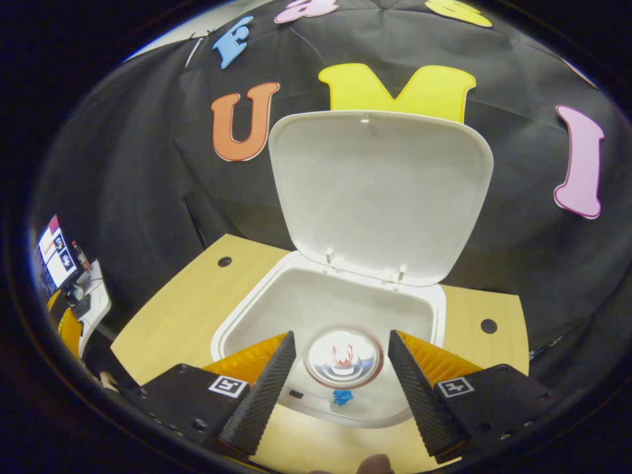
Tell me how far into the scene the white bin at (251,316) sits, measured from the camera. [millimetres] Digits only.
201
